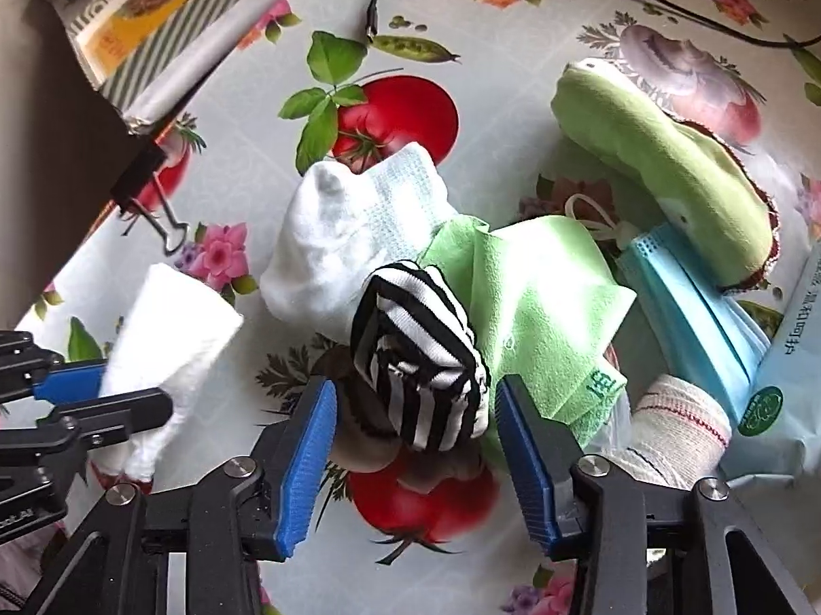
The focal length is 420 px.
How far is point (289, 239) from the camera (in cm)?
15.8
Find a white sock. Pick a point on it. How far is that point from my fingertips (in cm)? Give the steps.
Where the fingertips would meet: pixel (416, 392), depth ≈ 12.9 cm
White sock: pixel (346, 238), depth ≈ 15.0 cm
Ahead = object depth − fingertip depth = 15.0 − 12.9 = 2.1 cm
Right of the fingertips ≈ -2.5 cm
Down from the fingertips ≈ -5.1 cm
Straight-line distance = √(ahead² + right² + down²) = √(2.1² + (-2.5)² + (-5.1)²) = 6.1 cm
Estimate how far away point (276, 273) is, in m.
0.164
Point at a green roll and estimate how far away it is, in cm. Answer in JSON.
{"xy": [665, 163], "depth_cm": 13.0}
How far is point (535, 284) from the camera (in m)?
0.141
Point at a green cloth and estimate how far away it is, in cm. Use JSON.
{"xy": [536, 292], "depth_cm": 14.0}
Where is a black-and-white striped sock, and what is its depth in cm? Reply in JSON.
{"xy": [421, 360], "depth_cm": 12.3}
